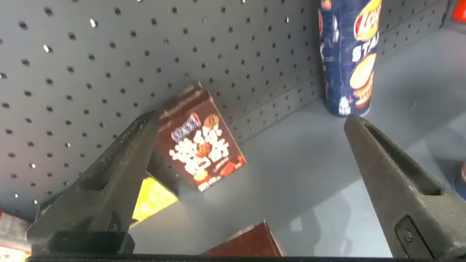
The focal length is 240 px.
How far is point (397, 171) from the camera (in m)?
0.09
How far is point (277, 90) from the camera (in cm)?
38.1
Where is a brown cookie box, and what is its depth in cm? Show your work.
Position in the image: (196, 143)
Edge pixels: (165, 158), (223, 121)
Span in the image = sqrt((223 - 165)^2 + (158 - 121)^2) = 69 px
Physical span ≈ 9.0 cm
Distance from the camera = focal length * physical span / span in the image = 240 * 9.0 / 69 = 31.3 cm
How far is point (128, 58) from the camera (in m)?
0.27
